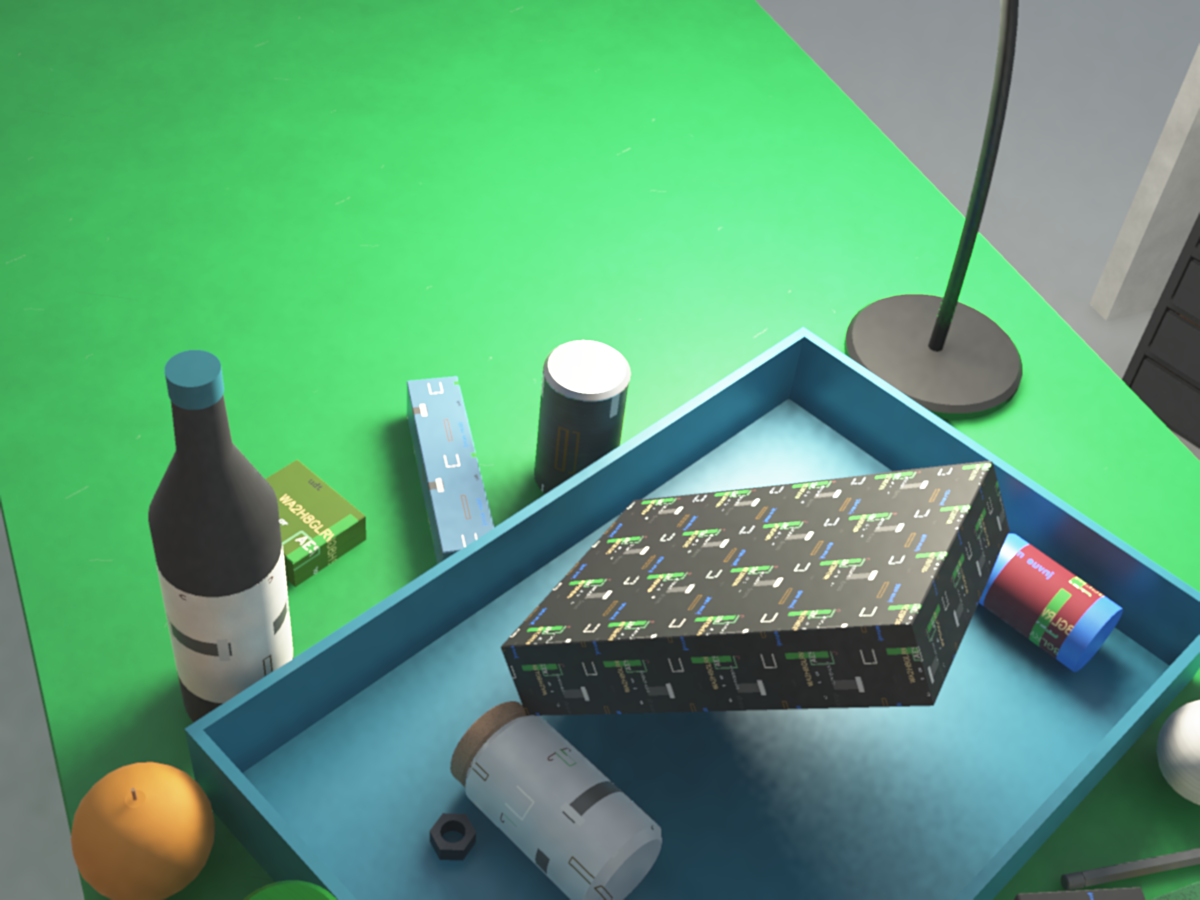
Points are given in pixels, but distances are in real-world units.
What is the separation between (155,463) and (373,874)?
40.3cm

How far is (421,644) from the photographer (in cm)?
103.9

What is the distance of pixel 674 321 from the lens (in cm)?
132.9

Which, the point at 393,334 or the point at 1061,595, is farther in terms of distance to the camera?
the point at 393,334

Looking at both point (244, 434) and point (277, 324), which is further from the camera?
point (277, 324)

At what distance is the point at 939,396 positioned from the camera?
1.26m

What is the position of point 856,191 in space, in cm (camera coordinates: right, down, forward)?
(26.3, -26.5, 150.1)

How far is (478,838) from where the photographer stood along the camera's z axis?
943mm

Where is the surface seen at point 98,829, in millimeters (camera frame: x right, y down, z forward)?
(-292, 221, 851)

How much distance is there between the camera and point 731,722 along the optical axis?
102.4cm

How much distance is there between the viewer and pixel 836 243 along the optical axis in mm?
1435

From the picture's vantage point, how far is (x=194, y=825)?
0.87 m

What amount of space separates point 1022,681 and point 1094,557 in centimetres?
11.1

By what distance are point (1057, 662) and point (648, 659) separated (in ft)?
1.23

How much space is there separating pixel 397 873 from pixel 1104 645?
55.2cm

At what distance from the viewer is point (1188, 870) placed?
977mm

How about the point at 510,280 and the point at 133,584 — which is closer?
the point at 133,584
